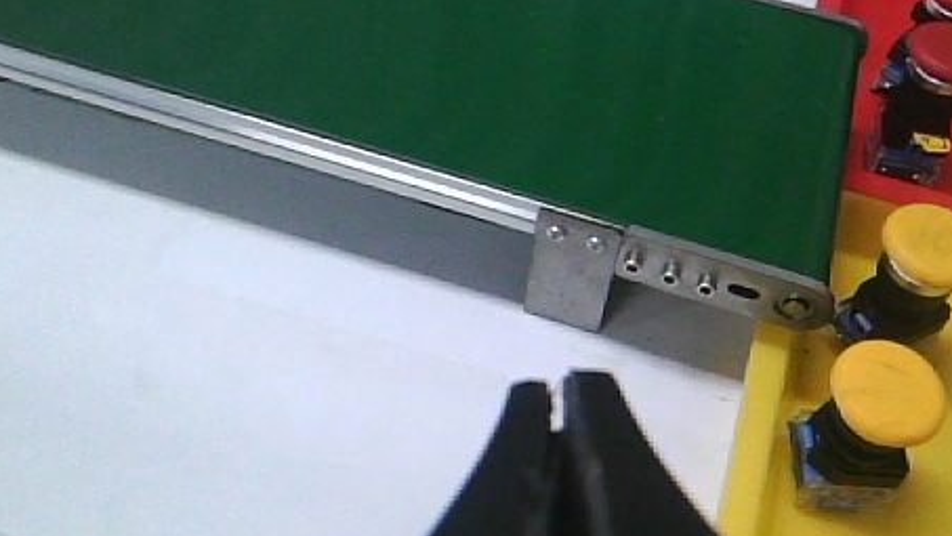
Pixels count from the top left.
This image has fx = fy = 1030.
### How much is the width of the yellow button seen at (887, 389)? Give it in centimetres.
3.7cm

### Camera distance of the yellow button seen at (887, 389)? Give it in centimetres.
34.4cm

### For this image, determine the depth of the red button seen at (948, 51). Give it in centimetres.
45.9cm

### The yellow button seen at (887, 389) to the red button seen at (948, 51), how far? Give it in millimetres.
182mm

